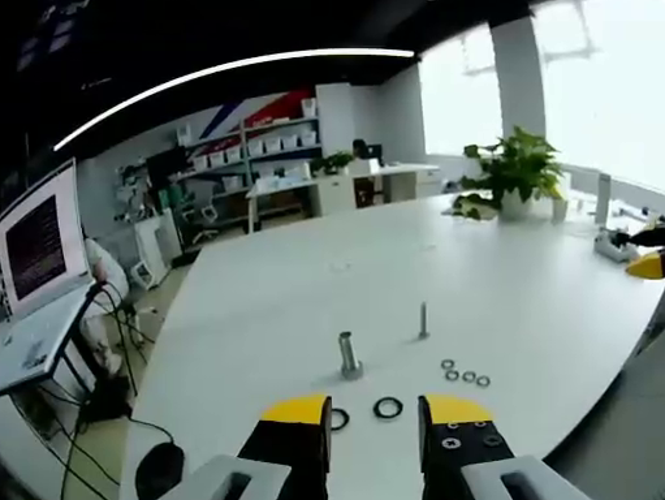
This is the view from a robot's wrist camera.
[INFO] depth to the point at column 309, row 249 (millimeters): 864
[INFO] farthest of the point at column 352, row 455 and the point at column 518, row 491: point at column 352, row 455
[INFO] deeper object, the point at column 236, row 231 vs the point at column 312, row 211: point at column 236, row 231
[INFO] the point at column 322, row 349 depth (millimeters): 411
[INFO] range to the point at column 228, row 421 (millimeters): 295
